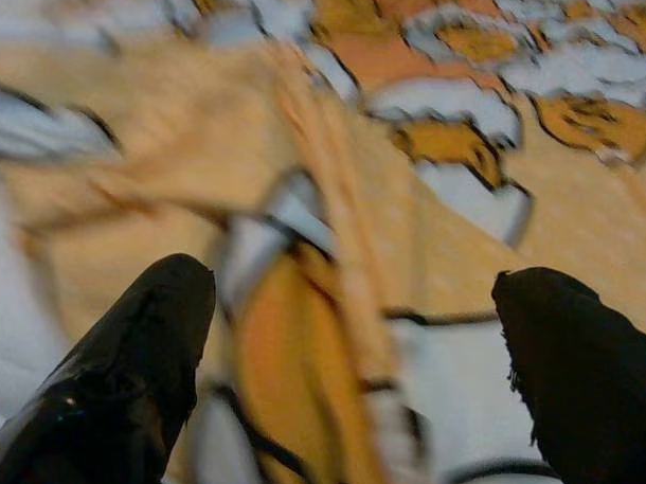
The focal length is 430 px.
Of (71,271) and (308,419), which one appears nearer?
(308,419)

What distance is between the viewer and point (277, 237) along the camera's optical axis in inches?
8.90

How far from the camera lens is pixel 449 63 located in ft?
1.625

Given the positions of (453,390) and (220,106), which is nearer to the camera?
(453,390)

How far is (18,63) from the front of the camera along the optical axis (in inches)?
11.99

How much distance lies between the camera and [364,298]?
8.75 inches

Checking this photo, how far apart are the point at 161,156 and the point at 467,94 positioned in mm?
308

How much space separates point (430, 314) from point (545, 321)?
143mm

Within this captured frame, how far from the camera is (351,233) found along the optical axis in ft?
0.796

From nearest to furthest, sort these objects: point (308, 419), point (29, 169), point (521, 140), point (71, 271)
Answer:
point (308, 419) < point (71, 271) < point (29, 169) < point (521, 140)

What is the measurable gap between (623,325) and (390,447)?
143 millimetres

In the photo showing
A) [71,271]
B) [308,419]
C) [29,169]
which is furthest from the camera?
[29,169]

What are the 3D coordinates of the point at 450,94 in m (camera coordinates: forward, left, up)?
(0.434, -0.128, 0.148)

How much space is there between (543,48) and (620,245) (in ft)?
1.193

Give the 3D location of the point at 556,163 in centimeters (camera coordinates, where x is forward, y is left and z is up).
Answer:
(36.5, -19.7, 6.6)

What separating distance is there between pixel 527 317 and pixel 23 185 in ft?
1.019

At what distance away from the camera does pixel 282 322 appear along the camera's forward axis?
8.20 inches

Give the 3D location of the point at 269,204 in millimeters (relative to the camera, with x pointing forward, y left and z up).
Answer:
(235, 29, 20)

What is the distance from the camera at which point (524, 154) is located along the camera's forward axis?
0.370 meters

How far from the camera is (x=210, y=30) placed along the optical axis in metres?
0.462

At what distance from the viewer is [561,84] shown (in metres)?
0.474

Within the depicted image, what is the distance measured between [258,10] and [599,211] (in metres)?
0.429
